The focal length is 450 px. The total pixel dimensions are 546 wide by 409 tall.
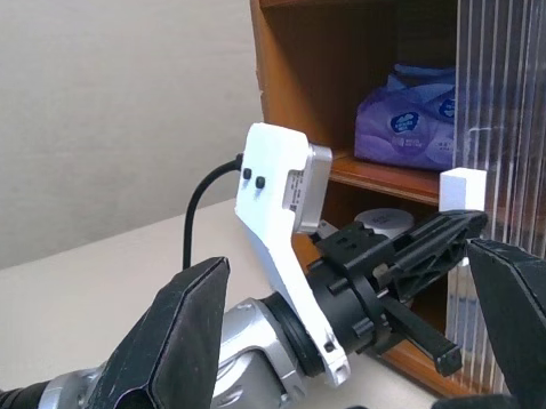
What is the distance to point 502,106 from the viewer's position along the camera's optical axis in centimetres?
24.9

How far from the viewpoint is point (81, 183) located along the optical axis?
0.798 metres

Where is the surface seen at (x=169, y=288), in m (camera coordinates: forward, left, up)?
(0.090, 0.021, -0.017)

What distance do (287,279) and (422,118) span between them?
0.850 feet

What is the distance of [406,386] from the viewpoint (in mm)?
317

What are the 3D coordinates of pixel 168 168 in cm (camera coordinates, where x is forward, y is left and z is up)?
(87.2, 20.1, 6.8)

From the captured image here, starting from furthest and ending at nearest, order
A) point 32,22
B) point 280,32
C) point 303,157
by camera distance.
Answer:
point 32,22
point 280,32
point 303,157

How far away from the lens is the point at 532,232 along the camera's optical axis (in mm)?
246

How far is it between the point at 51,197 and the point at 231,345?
0.689 metres

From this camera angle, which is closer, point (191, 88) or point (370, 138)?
point (370, 138)

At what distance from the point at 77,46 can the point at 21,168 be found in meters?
0.222

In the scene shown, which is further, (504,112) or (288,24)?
(288,24)

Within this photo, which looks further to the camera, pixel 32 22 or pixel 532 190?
pixel 32 22

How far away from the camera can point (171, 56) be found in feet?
2.742

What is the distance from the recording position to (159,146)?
855 mm

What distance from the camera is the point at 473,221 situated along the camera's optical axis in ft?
0.793

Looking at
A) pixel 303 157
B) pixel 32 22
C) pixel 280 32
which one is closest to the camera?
pixel 303 157

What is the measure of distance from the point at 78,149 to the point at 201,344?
779 millimetres

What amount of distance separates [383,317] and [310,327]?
0.118 ft

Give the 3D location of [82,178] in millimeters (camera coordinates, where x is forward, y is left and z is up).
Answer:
(798, 335, 44)

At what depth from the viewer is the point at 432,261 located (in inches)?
8.78

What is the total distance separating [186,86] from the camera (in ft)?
2.824

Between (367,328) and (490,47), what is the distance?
0.172 m
